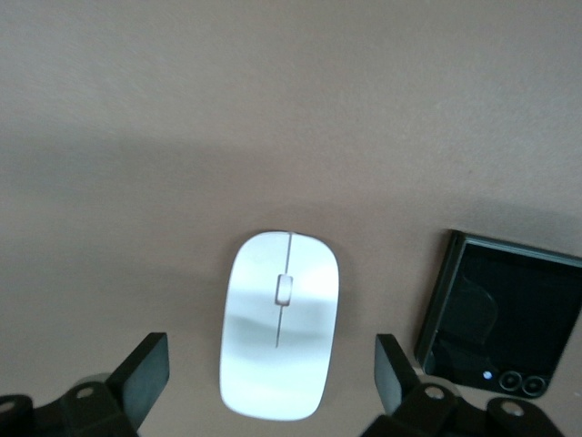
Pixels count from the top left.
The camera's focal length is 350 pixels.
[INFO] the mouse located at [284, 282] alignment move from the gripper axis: 0.6 centimeters to the right / 3.1 centimeters up
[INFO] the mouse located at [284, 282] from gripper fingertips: 3.5 centimeters
